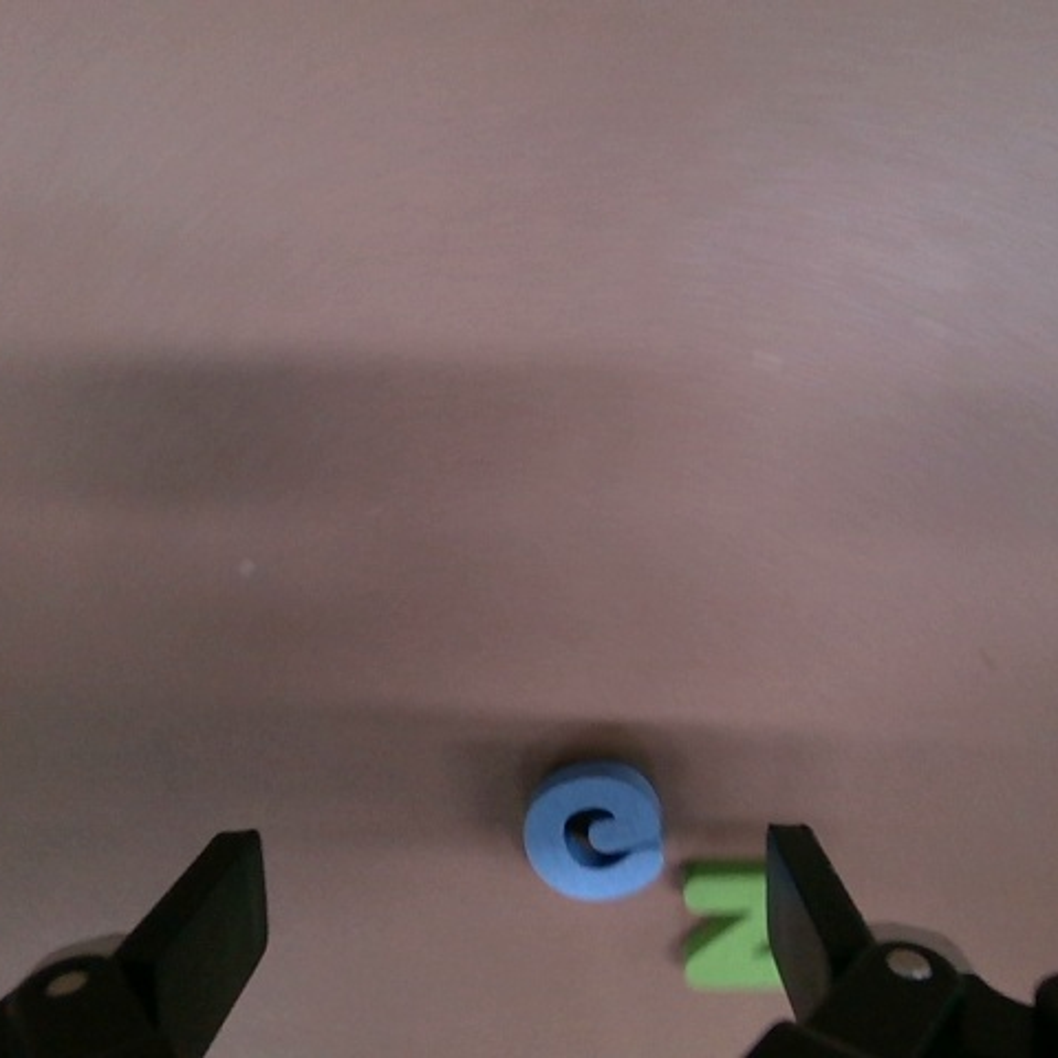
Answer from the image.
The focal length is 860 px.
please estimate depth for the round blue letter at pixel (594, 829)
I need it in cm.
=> 19.1 cm.
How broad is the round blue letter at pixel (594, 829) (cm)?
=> 3.2 cm.
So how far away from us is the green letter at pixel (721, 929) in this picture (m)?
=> 0.197 m.
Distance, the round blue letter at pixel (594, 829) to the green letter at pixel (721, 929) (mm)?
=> 40 mm.
